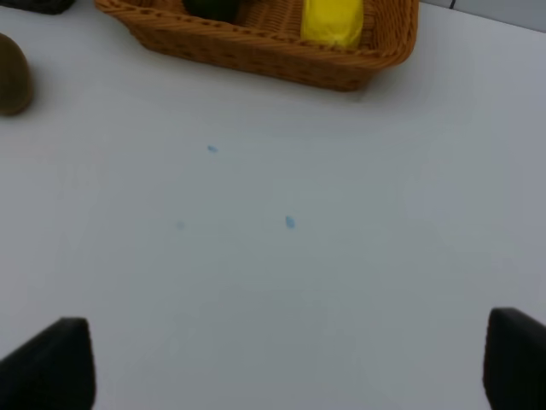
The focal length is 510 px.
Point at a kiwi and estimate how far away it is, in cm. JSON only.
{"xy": [13, 73], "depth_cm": 45.3}
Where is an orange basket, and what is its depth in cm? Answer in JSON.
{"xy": [256, 51], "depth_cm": 47.4}
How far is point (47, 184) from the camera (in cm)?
43.2
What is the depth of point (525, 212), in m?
0.450
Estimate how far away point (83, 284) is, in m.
0.386
